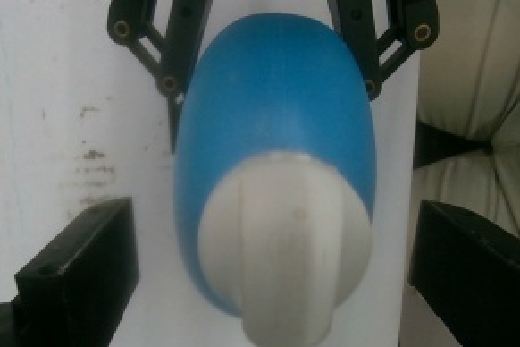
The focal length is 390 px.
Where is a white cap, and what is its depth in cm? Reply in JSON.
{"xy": [285, 254], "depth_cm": 7.3}
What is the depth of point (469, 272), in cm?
8.1
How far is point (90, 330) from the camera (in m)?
0.077
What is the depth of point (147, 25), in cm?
13.0
